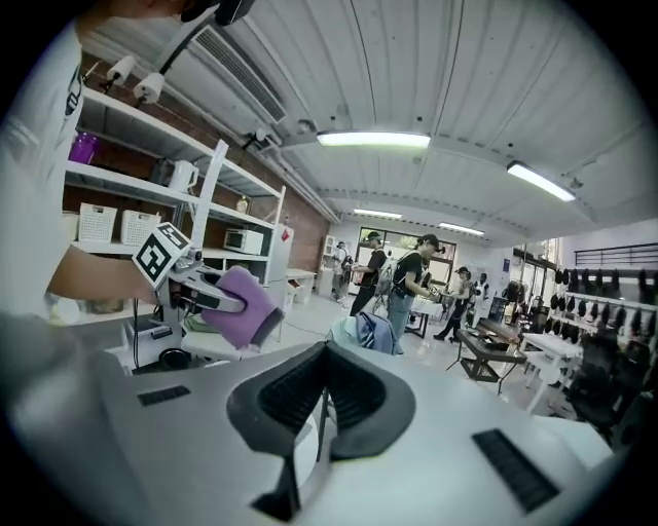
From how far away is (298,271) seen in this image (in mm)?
3498

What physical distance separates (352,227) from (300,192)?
6.899 ft

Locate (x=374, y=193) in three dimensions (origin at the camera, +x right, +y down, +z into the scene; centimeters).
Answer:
(108.6, -172.9, 337.3)

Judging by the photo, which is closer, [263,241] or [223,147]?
[223,147]

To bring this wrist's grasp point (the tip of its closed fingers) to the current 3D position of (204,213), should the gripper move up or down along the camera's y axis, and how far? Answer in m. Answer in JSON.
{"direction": "up", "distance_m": 0.496}

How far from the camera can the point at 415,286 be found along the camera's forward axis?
1.37 m

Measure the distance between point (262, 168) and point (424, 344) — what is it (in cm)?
406.5

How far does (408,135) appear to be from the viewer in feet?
3.68

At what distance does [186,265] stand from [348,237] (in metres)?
4.76

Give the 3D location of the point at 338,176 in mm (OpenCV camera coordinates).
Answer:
(213, -1890, 2951)

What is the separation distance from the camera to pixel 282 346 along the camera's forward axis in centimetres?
174.3

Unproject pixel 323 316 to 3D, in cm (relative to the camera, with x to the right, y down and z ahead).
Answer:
(-10.1, 98.2, 297.4)

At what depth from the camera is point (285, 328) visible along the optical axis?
2.21 m

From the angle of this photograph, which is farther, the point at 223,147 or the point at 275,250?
the point at 275,250

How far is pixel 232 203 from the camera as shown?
6.040 feet

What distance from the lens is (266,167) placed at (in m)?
2.27

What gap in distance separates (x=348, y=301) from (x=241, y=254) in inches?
133.36

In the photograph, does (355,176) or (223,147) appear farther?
(355,176)

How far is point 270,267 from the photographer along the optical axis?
2065 mm

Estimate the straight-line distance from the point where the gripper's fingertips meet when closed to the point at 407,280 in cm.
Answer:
150.3

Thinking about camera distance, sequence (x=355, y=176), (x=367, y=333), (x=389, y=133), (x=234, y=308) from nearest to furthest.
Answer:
(x=234, y=308)
(x=367, y=333)
(x=389, y=133)
(x=355, y=176)

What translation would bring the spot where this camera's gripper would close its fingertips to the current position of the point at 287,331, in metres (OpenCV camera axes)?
(-0.595, 0.889, 2.037)

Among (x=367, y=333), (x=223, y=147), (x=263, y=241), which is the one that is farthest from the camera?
(x=263, y=241)

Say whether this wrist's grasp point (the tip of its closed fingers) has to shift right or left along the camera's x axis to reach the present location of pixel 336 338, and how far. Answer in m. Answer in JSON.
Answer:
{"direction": "right", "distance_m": 0.058}

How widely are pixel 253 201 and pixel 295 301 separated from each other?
2.23 meters

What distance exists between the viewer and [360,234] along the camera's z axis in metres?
4.72

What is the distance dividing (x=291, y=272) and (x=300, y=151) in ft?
7.55
